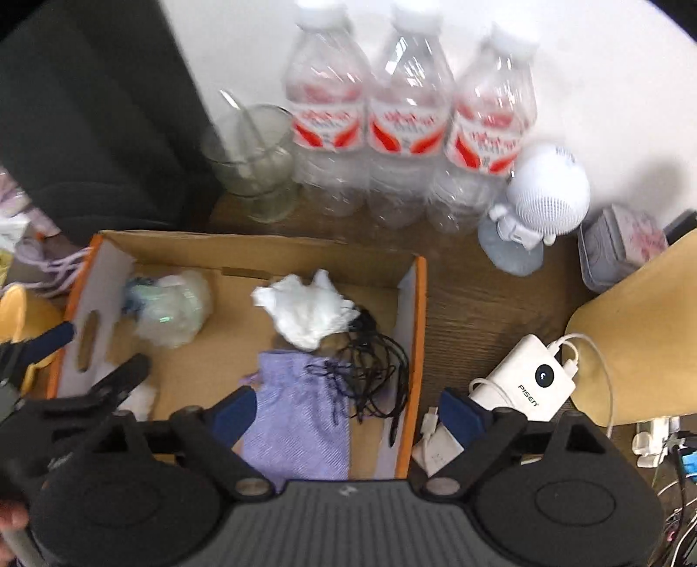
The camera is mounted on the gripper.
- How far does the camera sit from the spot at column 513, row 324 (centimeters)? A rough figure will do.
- Estimated at 30 centimeters.
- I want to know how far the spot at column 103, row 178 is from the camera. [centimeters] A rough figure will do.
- It's about 21 centimeters away.
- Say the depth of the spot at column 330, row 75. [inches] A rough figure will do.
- Approximately 7 inches.
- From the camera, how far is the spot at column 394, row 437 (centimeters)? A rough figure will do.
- About 22 centimeters.
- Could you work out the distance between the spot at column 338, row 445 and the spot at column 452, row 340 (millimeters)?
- About 141 millimeters apart.
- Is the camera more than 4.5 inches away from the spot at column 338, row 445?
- Yep.
